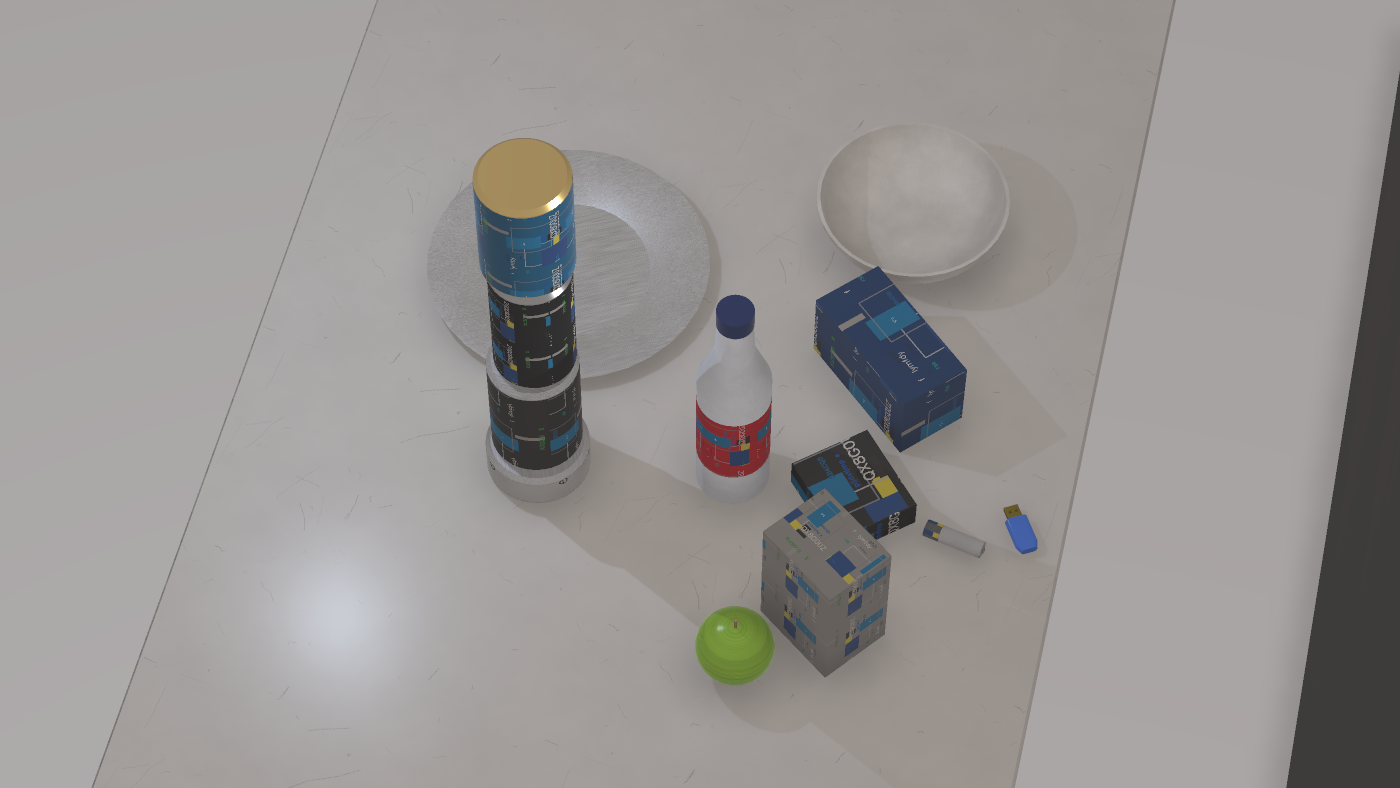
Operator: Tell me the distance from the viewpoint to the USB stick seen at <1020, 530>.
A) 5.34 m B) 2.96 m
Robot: B
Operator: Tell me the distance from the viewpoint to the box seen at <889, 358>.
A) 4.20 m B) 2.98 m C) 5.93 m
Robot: B
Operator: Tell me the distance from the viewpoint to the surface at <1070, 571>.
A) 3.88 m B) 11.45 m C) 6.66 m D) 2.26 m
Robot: A
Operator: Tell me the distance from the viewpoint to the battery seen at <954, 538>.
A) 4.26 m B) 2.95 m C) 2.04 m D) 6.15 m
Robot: B
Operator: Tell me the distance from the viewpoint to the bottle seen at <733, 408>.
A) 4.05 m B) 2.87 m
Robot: B
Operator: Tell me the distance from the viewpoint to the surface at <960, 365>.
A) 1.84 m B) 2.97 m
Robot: B
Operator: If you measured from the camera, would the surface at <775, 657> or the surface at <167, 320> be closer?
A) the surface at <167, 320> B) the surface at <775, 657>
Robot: B
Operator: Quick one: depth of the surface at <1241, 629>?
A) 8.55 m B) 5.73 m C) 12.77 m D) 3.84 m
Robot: D
